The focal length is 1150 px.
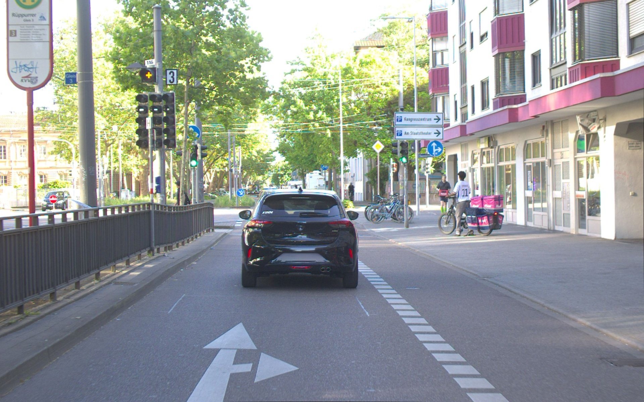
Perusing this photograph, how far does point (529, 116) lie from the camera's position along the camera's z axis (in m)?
35.3

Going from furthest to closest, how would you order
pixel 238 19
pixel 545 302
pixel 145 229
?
pixel 238 19, pixel 145 229, pixel 545 302

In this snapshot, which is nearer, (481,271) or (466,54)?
(481,271)

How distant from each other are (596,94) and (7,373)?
20.8 meters

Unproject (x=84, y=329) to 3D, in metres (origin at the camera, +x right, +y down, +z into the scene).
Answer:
(-2.19, 1.23, 10.70)

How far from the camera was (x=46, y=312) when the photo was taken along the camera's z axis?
11485mm

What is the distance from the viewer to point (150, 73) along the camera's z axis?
33651mm

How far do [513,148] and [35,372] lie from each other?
36.3 meters

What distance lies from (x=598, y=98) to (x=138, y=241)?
12.9m

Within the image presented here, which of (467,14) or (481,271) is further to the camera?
(467,14)

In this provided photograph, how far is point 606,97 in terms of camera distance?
85.1 ft

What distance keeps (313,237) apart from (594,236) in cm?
1658

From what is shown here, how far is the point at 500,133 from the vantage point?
44.3 metres

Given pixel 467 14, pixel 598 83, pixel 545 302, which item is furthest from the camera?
pixel 467 14

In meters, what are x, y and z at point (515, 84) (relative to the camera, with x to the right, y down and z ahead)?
(6.69, -3.84, 39.46)

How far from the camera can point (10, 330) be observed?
33.3ft

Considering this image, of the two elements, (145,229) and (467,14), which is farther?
(467,14)

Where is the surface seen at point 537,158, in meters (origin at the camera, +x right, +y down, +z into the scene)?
(7.46, -1.30, 39.45)

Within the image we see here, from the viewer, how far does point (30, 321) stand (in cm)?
1078

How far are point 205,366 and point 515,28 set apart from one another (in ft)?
103

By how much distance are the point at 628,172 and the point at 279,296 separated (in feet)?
52.1

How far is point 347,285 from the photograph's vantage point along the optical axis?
1728cm

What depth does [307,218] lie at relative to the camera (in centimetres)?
1591
